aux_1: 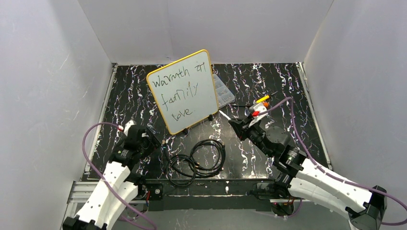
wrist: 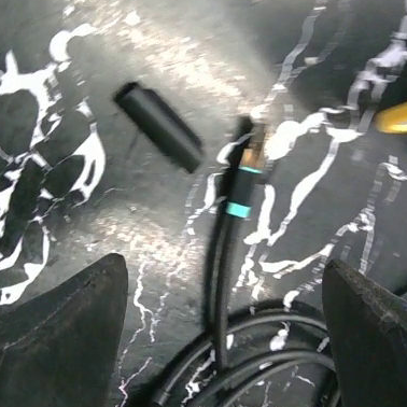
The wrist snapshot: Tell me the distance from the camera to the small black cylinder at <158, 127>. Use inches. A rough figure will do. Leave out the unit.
7

